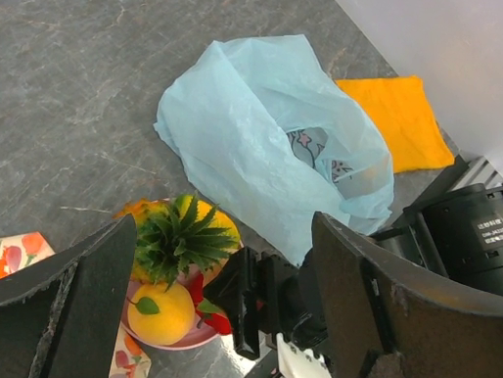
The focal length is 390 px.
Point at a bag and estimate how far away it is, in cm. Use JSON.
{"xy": [256, 101], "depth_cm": 51.4}
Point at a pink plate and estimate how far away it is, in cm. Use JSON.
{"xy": [200, 336], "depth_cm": 49.5}
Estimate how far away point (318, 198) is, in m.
0.533
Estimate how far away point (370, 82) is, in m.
0.804
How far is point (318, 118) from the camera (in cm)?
62.7
